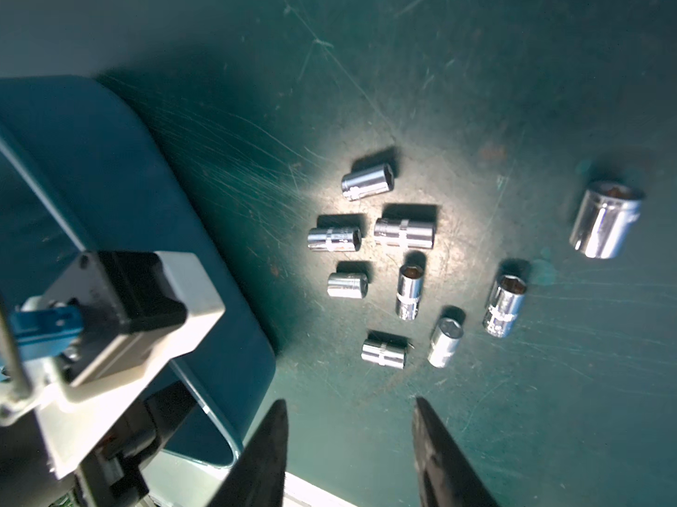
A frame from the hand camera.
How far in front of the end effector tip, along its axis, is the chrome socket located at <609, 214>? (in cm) 3.4
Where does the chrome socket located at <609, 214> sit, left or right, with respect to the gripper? right
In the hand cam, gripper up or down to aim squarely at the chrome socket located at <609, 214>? up
